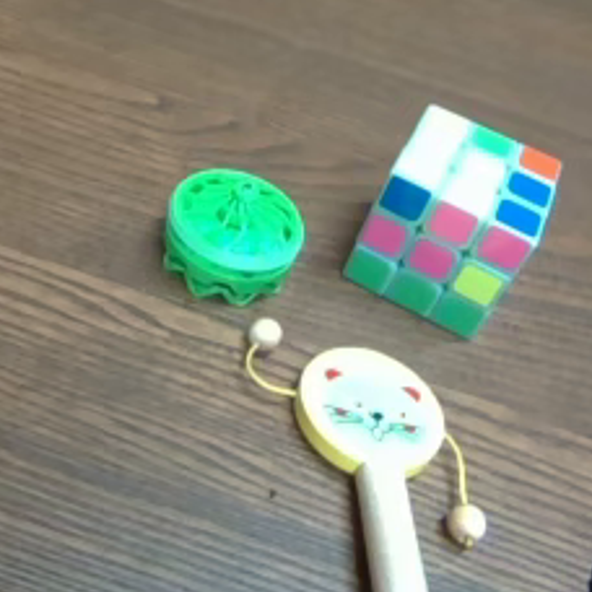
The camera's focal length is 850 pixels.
[request] Would the cube at pixel 450,240 make it through a 0.04 meters-wide passage?
[reply] nope
[request] Planning a pinch grasp on the green toy at pixel 234,219: how wide is it? [meters] A rough figure will do. Digits only.
[reply] 0.05
[request] Depth of the green toy at pixel 234,219 from the viewer? [meters] A rough figure will do. Digits only.
[reply] 0.31
[request] Measure how far the cube at pixel 450,240 and the green toy at pixel 234,219 are from each other. [meters] A rough figure will do. Digits only.
[reply] 0.08
